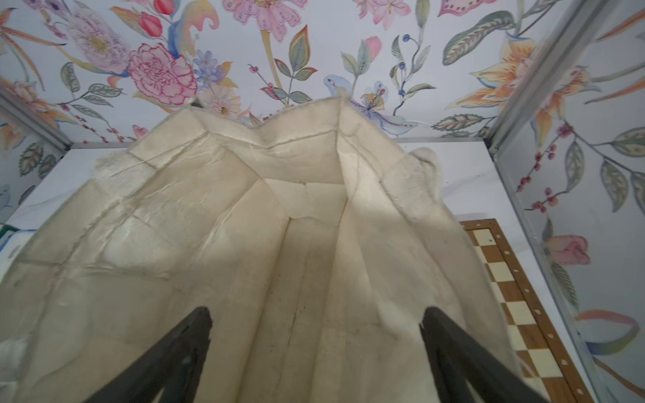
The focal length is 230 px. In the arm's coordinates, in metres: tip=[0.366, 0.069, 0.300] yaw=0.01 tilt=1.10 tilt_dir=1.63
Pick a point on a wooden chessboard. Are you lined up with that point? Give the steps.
Wooden chessboard: at (556, 379)
Going straight down, the gripper lands at: (336, 357)
Gap right in the image ≈ 0.258 m
Gap up in the image ≈ -0.020 m
Image right, in the arm's axes = (cos(yaw), sin(yaw)) = (cos(0.01), sin(0.01)) = (1.000, 0.010)
Image up, in the arm's axes = (-sin(yaw), cos(yaw)) = (-0.010, 1.000)
Move = gap right · image right + gap up · image up = 0.258 · (1.000, 0.010) + (-0.020) · (-0.010, 1.000) = (0.258, -0.017) m
Goal = tip + move = (0.366, 0.069) + (0.258, -0.017) = (0.624, 0.052) m
Length of the move = √(0.258² + (-0.017)²) = 0.259 m
Lined up (within 0.02 m)? 0.259 ≥ 0.02, so no
